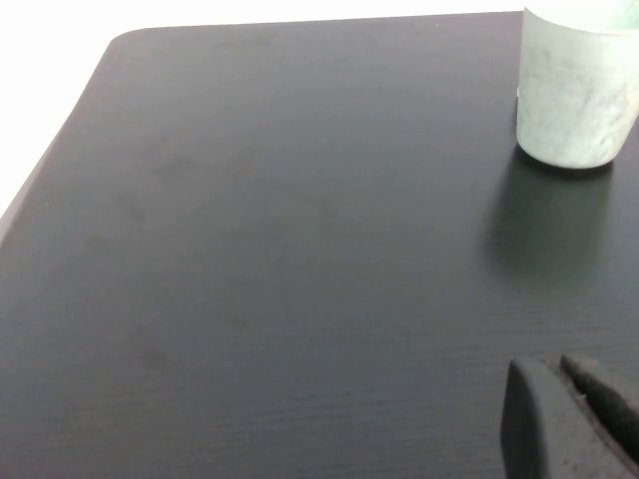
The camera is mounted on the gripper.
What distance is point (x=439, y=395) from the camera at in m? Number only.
0.233
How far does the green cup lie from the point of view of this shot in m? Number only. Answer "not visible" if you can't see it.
0.324
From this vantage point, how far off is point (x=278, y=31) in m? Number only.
0.548
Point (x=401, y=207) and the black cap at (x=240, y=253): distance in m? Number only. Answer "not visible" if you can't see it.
not visible
